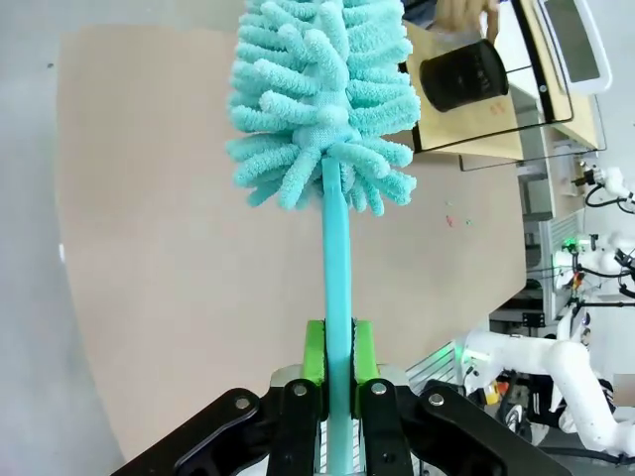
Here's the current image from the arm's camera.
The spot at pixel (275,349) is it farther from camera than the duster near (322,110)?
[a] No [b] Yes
b
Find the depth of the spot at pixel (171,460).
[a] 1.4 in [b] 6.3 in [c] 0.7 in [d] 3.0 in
d
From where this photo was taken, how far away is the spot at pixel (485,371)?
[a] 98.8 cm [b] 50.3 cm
a
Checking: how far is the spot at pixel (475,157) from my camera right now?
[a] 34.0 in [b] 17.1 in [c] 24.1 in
a
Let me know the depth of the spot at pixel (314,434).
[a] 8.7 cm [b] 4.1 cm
a
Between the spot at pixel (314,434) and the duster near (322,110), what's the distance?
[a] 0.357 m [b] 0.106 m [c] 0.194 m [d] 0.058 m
b
